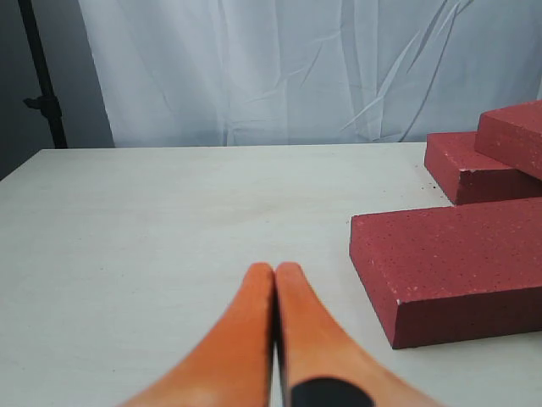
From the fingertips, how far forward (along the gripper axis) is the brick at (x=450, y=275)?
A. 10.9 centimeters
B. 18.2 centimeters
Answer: B. 18.2 centimeters
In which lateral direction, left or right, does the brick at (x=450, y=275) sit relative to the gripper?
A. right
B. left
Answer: A. right
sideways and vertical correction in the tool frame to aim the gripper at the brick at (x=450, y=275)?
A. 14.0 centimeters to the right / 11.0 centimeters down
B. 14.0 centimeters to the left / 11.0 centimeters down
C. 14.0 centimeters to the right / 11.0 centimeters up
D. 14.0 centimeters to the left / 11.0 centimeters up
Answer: A. 14.0 centimeters to the right / 11.0 centimeters down
